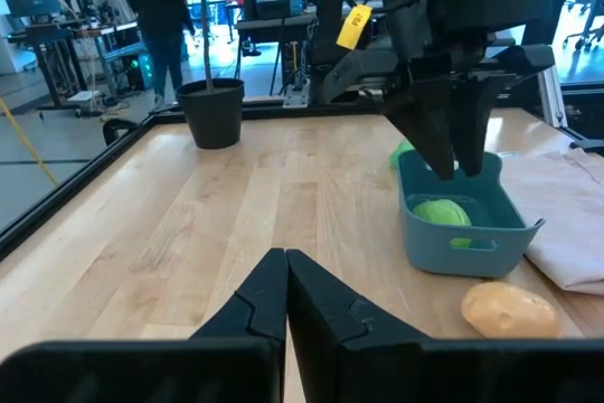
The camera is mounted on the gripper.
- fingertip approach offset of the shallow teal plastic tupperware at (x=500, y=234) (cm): 16.0
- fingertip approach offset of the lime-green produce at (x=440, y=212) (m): 0.208
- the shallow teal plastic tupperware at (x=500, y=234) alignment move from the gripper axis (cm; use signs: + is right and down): [+18.0, +6.2]
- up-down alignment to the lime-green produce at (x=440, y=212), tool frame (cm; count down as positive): +6.2
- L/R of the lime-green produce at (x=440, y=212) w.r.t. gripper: right
